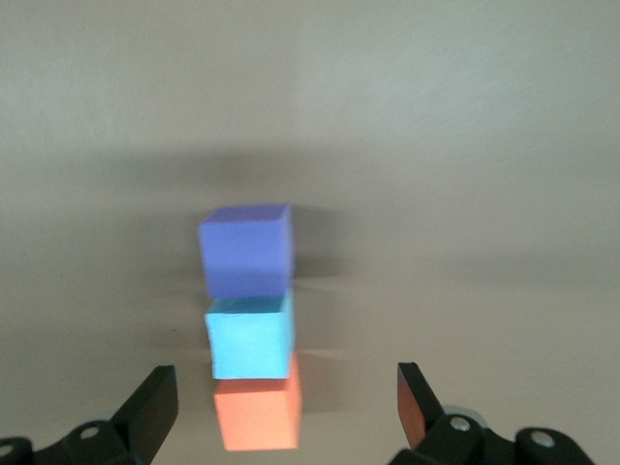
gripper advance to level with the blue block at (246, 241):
103 mm
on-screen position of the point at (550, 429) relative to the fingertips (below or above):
Below
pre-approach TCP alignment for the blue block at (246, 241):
Left by 34 mm, then up by 43 mm
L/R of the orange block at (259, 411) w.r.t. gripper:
Left
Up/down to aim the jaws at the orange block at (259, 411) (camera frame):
Down
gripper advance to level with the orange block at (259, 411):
134 mm
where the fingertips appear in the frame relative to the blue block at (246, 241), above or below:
Below
